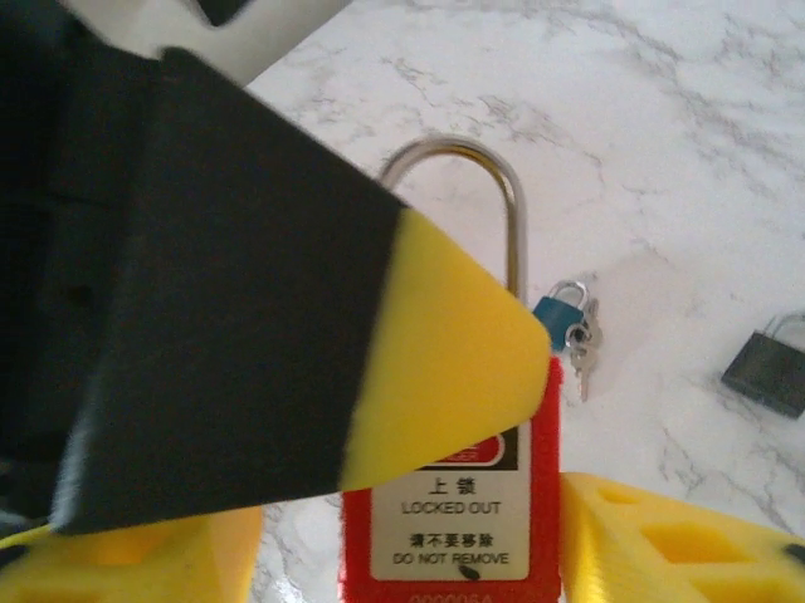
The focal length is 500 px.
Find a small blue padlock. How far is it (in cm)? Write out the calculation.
Position in the image: (555, 313)
Edges: (543, 297), (577, 323)
Size in pixels = sqrt((577 - 543)^2 + (323 - 297)^2) = 43 px
Physical size ≈ 2.3 cm
Depth = focal length * physical size / size in pixels = 500 * 2.3 / 43 = 26.7 cm
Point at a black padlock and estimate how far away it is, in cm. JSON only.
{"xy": [767, 371], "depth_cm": 21.6}
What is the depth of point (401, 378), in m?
0.06
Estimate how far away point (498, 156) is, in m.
0.36
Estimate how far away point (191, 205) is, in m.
0.06
